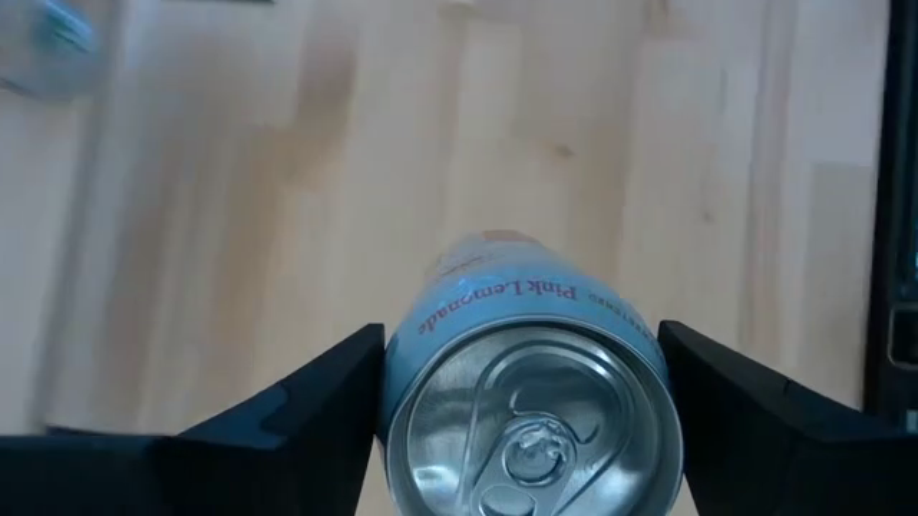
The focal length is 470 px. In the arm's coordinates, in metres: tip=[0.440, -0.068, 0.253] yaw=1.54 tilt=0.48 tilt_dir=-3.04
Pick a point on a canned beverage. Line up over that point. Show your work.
Canned beverage: pixel (531, 430)
Going straight down, the gripper lands at: (506, 343)
Gap right in the picture ≈ 0.004 m
Gap up in the picture ≈ -0.015 m
Picture right, in the arm's axes = (cos(yaw), sin(yaw)) = (cos(1.54), sin(1.54)) = (0.031, 1.000)
Picture up, in the arm's axes = (-sin(yaw), cos(yaw)) = (-1.000, 0.031)
Move = gap right × picture right + gap up × picture up = 0.004 × (0.031, 1.000) + (-0.015) × (-1.000, 0.031) = (0.015, 0.004) m
New position = tip + move = (0.440, -0.068) + (0.015, 0.004) = (0.455, -0.064) m
Distance to move = √(0.015² + 0.004²) = 0.016 m
Lined up before the move (within 0.02 m)? 0.016 < 0.02, so yes
